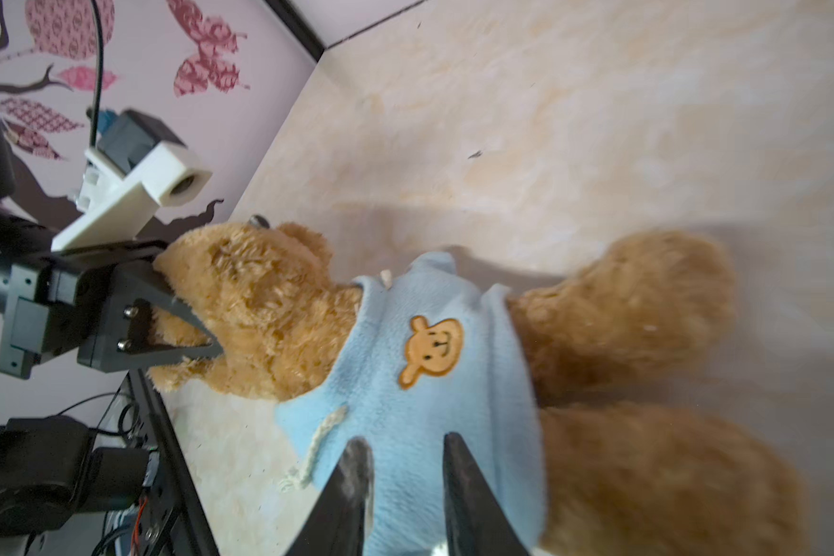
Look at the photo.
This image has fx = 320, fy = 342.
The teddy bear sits 2.2 inches from the gripper's fingertips.
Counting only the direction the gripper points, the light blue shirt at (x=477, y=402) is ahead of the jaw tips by 1.2 inches.
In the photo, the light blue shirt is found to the right of the gripper.
